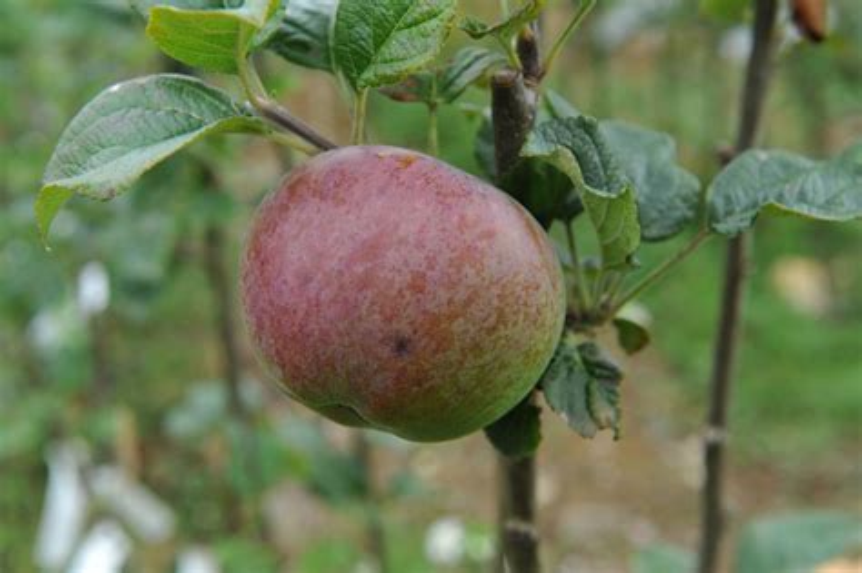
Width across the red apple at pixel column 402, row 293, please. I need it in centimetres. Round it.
7 centimeters
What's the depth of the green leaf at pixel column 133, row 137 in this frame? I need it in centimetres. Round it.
39 centimeters
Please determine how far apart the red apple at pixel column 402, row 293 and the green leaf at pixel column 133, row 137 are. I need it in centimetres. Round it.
8 centimeters
